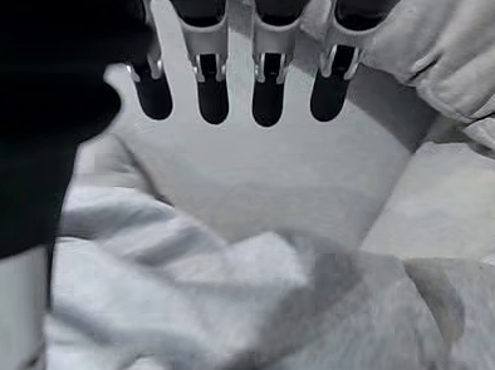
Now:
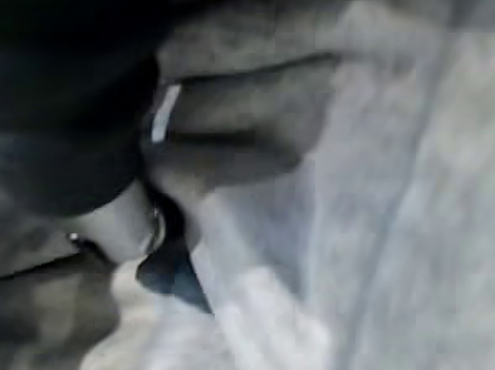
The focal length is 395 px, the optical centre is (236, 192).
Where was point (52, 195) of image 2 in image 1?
on the gripper
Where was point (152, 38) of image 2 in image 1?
on the gripper
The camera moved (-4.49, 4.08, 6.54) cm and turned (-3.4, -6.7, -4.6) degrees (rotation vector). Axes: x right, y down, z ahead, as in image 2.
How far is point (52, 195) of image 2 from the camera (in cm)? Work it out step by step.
Same point in image 1: it moves with the camera, so can't triangulate
Estimated depth ~ 7.3 cm
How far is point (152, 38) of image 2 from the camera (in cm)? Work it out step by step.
Same point in image 1: it moves with the camera, so can't triangulate
Estimated depth ~ 5.9 cm
